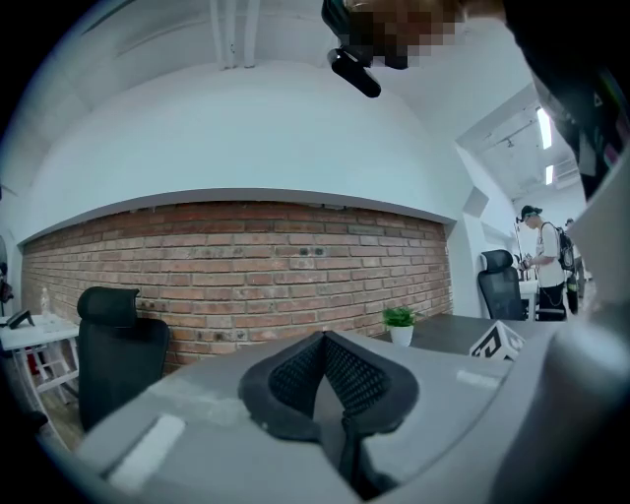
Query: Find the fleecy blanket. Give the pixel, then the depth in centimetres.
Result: Can't see any fleecy blanket.
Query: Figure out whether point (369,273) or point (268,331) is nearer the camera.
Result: Point (268,331).
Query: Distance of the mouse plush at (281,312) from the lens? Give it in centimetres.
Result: Not visible.
